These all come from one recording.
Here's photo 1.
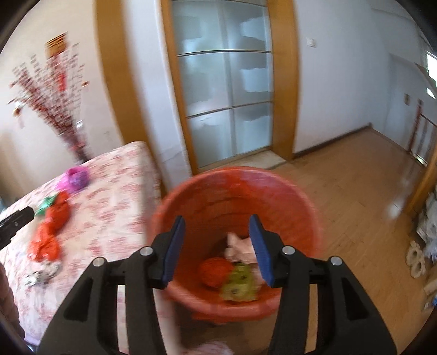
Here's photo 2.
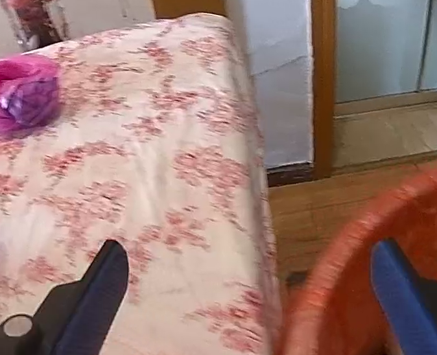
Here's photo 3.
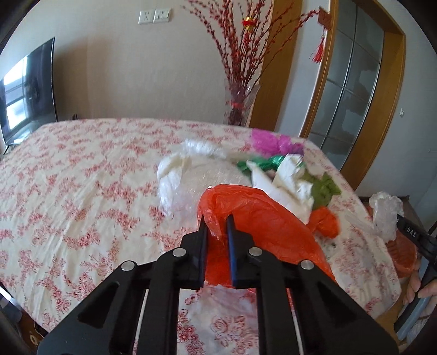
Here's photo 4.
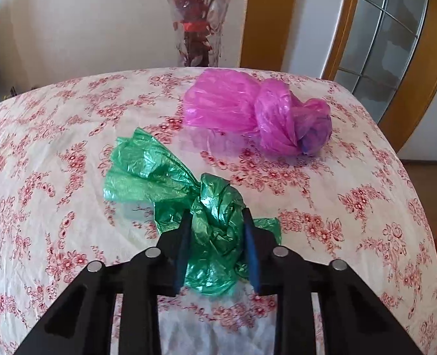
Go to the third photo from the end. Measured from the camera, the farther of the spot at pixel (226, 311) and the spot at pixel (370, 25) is the spot at pixel (370, 25).
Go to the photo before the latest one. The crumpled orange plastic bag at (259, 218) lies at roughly one hundred twenty-eight millimetres from the camera.
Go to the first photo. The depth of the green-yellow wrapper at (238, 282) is three hundred thirty-seven millimetres.
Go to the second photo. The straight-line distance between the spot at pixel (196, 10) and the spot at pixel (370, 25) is six hundred eighty-six millimetres.
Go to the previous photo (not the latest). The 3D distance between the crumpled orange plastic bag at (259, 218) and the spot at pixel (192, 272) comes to seventy-eight millimetres.
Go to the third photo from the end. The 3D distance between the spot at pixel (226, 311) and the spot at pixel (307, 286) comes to forty-five millimetres.
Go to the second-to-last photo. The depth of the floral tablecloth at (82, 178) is two hundred forty-six millimetres.
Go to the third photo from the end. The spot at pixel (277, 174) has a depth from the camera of one thousand two hundred thirty-five millimetres.
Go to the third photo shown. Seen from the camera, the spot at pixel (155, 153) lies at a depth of three hundred forty-four millimetres.
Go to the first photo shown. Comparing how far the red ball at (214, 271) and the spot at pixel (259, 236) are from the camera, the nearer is the spot at pixel (259, 236).
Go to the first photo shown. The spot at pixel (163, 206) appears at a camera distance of two hundred ninety millimetres.
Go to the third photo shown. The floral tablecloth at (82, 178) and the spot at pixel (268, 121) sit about nine hundred thirty-seven millimetres from each other.
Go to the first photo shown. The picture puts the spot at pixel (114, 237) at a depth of two hundred thirty millimetres.
